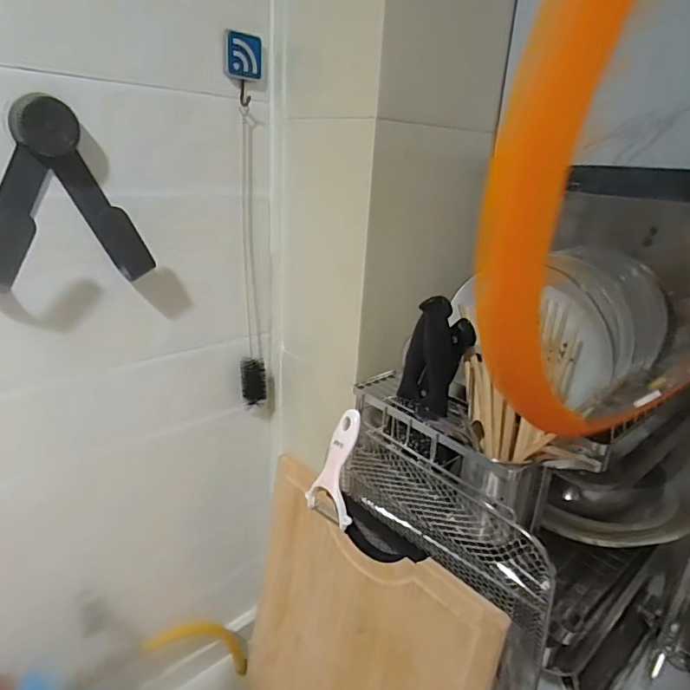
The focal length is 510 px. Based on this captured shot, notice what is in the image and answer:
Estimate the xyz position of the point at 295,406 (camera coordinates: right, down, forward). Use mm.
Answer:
(-73, 90, 741)

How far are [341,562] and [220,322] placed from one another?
1.067ft

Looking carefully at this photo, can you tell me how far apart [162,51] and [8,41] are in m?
0.14

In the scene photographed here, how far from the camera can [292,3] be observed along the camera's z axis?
55.7 centimetres

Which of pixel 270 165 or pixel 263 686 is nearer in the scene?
pixel 270 165

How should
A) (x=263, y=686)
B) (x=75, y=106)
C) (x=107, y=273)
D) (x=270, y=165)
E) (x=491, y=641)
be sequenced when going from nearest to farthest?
(x=491, y=641), (x=75, y=106), (x=107, y=273), (x=270, y=165), (x=263, y=686)

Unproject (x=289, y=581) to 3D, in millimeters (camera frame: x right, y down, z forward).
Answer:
(-73, 308, 659)

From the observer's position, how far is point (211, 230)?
61.2cm

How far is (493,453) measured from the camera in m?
0.49

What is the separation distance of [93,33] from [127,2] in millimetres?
46

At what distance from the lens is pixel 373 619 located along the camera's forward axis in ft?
1.78

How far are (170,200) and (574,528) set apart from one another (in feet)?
2.27

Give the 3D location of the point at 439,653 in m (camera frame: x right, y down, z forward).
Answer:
(0.088, 0.287, 0.471)

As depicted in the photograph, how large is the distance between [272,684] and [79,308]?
56.0 cm

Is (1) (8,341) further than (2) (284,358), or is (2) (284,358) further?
(2) (284,358)

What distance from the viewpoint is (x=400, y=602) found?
19.76 inches

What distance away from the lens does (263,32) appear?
58.2cm

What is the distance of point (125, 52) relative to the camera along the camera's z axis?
0.50 metres

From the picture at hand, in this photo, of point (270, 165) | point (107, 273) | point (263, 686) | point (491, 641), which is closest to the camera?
point (491, 641)

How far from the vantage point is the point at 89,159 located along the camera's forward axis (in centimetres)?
50.0

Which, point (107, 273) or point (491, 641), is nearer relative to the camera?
point (491, 641)

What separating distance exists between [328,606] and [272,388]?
298 millimetres

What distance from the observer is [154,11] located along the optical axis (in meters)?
0.50
